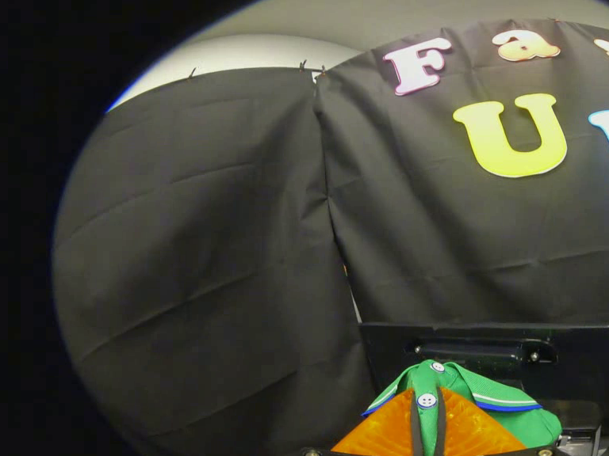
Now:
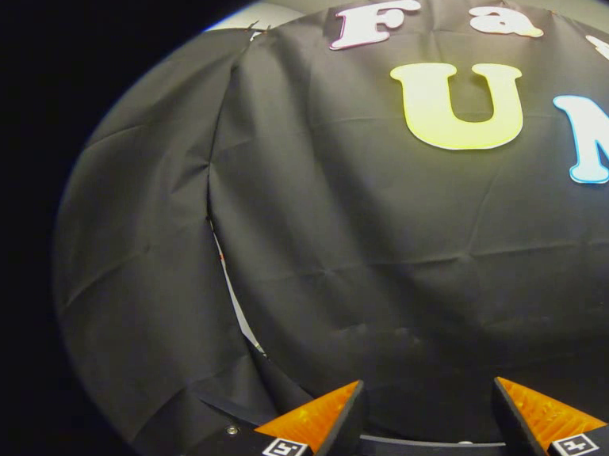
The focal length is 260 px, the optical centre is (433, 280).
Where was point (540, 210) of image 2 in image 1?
[593, 219]
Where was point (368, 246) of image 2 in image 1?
[460, 257]
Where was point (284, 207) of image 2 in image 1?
[393, 230]
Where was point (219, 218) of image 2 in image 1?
[342, 239]
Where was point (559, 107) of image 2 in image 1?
[594, 124]
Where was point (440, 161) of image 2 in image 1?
[507, 187]
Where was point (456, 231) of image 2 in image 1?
[527, 242]
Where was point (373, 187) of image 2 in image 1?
[460, 212]
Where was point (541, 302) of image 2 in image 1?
[604, 299]
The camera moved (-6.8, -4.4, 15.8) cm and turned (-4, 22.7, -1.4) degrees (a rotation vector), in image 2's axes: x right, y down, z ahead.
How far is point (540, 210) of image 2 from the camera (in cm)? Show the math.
Same point in image 1: (593, 219)
Lens distortion: too large to triangulate
Estimated depth ≈ 55.2 cm
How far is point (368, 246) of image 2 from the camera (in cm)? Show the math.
Same point in image 1: (460, 257)
Lens distortion: too large to triangulate
Estimated depth ≈ 55.1 cm
